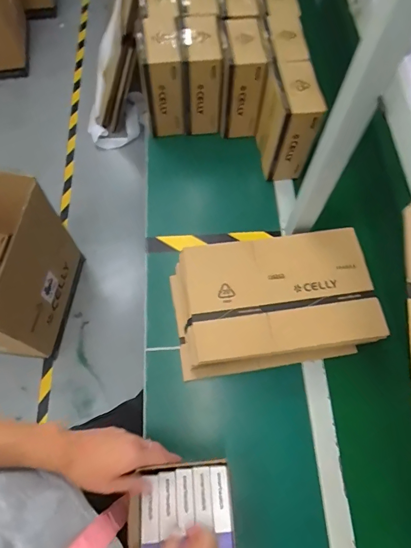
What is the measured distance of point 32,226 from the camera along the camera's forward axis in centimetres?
137.4

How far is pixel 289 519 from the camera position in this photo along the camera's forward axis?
734 millimetres

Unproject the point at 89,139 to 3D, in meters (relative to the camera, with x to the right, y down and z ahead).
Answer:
(-0.624, -0.728, 2.058)

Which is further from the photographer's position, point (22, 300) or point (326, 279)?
point (22, 300)

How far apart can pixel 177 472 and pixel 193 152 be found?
2.620 ft

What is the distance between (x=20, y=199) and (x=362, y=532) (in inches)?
56.36

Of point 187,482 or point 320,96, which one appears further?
point 320,96

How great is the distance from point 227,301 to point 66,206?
1.47m

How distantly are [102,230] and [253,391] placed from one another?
4.342 ft

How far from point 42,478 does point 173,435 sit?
436 millimetres

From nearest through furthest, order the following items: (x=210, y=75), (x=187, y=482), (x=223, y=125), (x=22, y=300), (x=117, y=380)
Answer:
(x=187, y=482), (x=210, y=75), (x=223, y=125), (x=22, y=300), (x=117, y=380)

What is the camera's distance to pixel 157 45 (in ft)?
2.64

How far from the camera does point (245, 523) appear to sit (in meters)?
0.77

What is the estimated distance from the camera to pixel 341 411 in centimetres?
94.5

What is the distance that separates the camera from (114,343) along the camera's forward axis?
154.2 centimetres

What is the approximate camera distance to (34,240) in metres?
1.41

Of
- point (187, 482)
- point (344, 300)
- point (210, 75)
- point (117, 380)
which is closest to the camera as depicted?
point (187, 482)

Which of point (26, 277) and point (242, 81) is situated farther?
point (26, 277)

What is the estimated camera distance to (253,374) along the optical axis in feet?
2.85

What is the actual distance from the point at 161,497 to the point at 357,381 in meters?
0.57

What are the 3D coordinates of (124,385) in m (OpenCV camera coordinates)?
(-0.308, 0.425, 1.452)

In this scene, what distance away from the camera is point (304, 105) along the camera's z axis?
728 millimetres

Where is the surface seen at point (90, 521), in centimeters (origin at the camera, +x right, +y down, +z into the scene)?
(-13.6, 29.3, 45.1)
